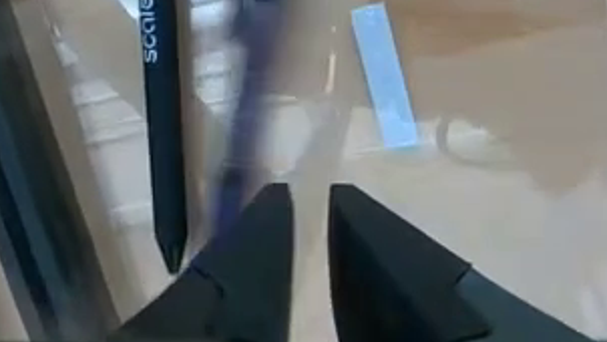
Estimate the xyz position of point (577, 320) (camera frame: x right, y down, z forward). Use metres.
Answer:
(0.075, 0.041, 0.190)

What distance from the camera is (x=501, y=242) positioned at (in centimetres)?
18.5

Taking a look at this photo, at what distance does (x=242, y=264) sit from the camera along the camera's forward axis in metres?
0.076

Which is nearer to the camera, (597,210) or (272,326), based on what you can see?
(272,326)

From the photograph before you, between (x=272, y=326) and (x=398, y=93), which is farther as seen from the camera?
(x=398, y=93)

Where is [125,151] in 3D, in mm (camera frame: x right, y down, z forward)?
(-55, -6, 198)

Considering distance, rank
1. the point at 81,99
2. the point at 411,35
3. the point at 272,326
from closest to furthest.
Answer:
1. the point at 272,326
2. the point at 411,35
3. the point at 81,99

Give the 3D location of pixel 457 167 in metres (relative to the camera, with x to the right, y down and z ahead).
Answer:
(0.041, -0.001, 0.180)

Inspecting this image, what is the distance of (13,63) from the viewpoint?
0.621ft

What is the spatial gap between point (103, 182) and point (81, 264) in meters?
0.028

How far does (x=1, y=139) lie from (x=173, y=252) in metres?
0.062

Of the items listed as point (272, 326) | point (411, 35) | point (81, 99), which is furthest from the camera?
point (81, 99)

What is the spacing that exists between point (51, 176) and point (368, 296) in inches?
5.74

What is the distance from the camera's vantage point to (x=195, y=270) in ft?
0.246

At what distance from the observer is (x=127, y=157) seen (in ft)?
0.652

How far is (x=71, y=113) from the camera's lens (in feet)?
0.645

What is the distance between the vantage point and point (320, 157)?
0.187 m

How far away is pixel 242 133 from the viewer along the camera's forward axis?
0.188 m

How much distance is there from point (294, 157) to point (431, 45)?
0.050 metres

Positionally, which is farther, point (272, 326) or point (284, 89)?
point (284, 89)

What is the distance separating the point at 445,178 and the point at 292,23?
5.9 cm

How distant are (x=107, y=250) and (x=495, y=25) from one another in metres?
0.137

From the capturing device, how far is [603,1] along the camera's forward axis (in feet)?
0.521
